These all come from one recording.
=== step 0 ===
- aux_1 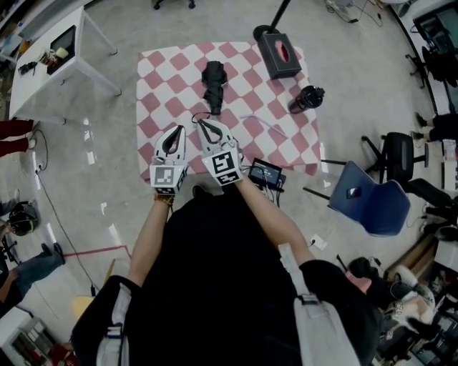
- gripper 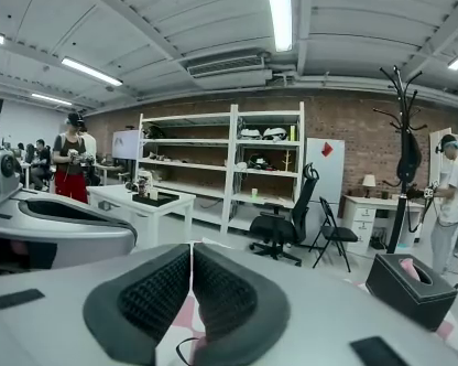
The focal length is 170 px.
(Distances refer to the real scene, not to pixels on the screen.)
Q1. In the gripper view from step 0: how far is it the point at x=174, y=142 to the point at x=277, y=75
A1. 2.19 m

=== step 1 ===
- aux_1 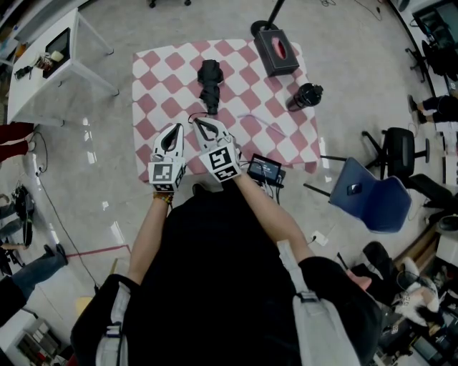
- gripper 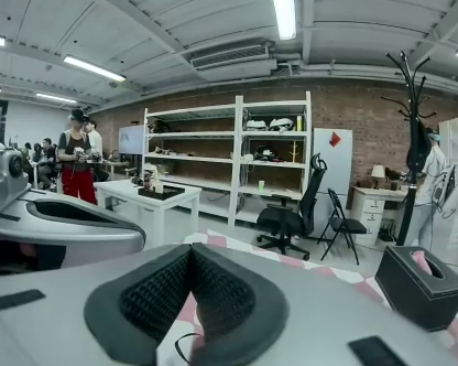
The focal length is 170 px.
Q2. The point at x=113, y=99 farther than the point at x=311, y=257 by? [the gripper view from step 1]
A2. 2.20 m

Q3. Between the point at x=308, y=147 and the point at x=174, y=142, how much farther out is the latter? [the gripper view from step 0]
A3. 0.73 m

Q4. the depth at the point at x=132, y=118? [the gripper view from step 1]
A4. 3.93 m

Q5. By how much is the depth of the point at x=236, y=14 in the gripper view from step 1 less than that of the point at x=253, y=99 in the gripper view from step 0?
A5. 1.45 m

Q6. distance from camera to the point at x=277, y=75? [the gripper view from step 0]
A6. 2.43 m

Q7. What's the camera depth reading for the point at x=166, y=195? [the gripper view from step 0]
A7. 1.33 m

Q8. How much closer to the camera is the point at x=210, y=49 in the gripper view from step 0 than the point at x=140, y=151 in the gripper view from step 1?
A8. 1.28 m

